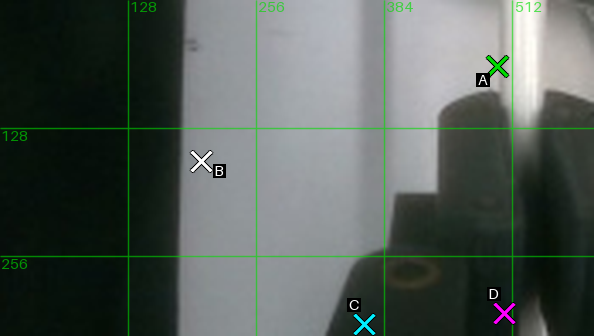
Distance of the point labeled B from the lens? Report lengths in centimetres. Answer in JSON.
{"answer_cm": 17.2}
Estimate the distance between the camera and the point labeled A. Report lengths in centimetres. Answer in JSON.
{"answer_cm": 16.2}
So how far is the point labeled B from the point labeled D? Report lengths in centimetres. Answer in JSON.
{"answer_cm": 10.8}
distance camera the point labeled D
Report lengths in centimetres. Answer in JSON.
{"answer_cm": 7.3}
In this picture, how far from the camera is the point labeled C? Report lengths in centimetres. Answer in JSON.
{"answer_cm": 6.3}
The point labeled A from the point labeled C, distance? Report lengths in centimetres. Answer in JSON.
{"answer_cm": 11.3}
